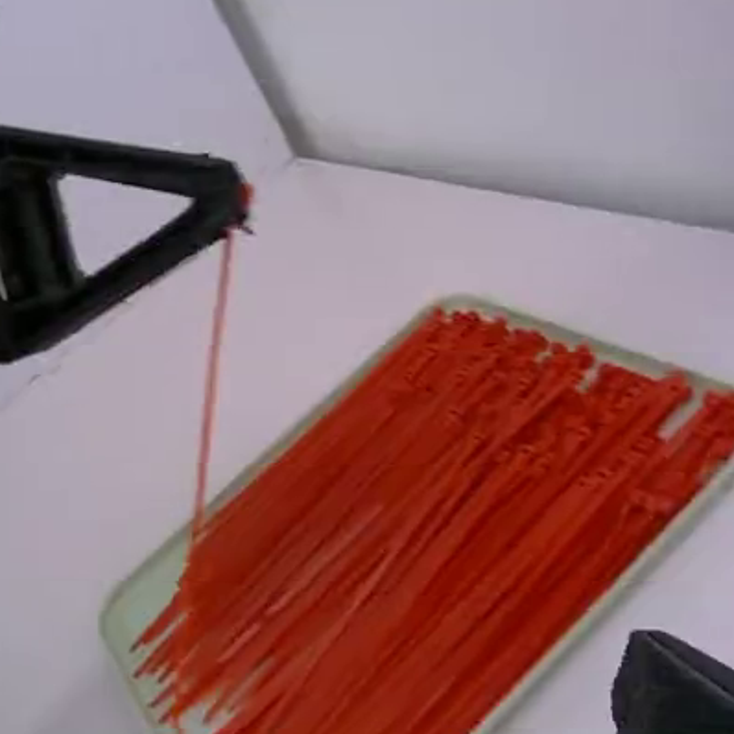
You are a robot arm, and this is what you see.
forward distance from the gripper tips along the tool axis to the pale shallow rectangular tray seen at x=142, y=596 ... 33.8 centimetres
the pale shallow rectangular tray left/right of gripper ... Left
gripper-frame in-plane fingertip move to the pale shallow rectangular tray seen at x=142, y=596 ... 9.3 centimetres left, then 27.2 centimetres down
